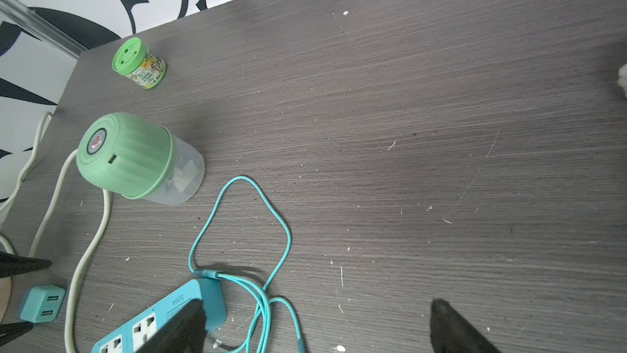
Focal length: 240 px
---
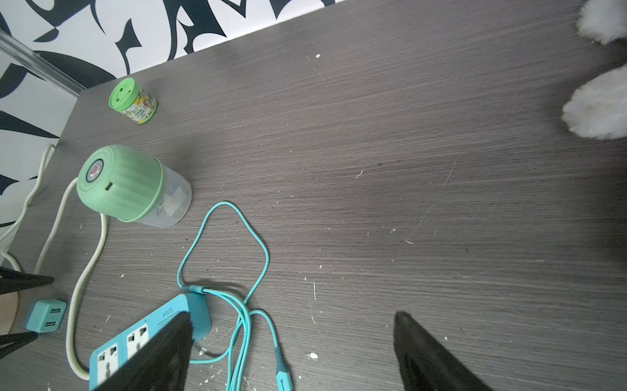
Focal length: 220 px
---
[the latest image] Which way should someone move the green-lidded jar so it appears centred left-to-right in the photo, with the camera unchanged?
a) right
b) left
a
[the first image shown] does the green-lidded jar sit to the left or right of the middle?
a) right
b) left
b
